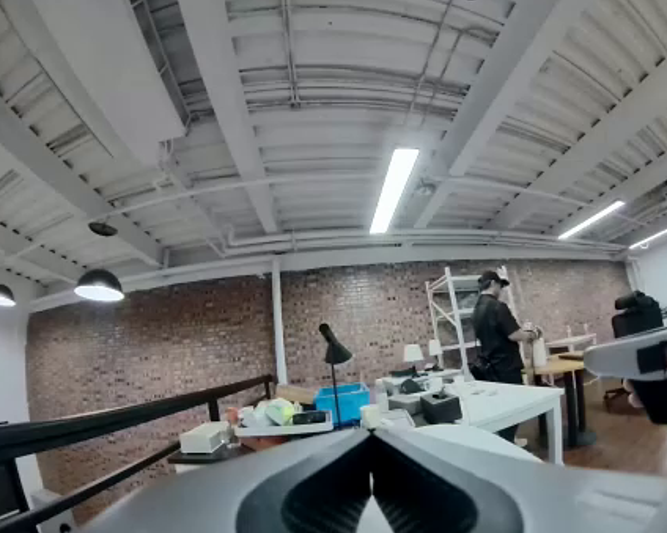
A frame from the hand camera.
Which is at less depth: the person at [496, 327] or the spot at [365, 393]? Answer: The spot at [365, 393].
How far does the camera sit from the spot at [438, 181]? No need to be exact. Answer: 2.3 m.
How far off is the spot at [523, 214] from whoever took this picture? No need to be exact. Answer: 2.9 m.
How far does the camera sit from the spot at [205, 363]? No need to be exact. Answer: 2.9 m.
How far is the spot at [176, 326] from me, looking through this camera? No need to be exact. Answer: 3.1 m.
